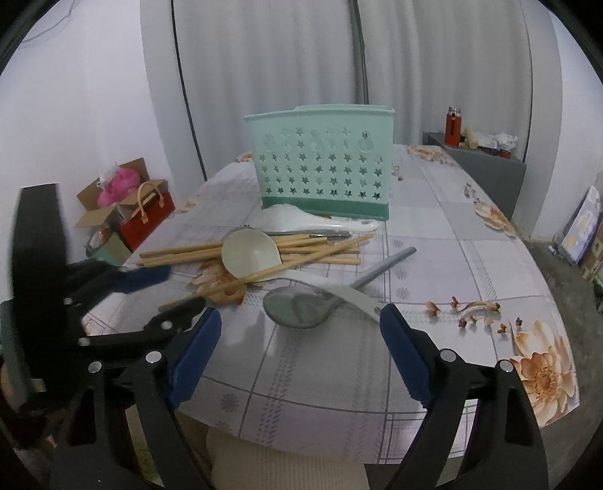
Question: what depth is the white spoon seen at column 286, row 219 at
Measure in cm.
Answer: Somewhere near 29.3 centimeters.

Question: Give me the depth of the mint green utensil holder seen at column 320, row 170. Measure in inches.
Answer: Somewhere near 11.0 inches.

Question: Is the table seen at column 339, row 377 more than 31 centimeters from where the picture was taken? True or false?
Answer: False

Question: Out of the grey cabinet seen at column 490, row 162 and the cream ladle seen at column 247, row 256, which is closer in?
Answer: The cream ladle is the nearer one.

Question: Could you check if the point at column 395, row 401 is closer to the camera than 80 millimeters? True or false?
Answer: False

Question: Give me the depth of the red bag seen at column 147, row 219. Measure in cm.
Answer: About 98.2 centimeters from the camera.

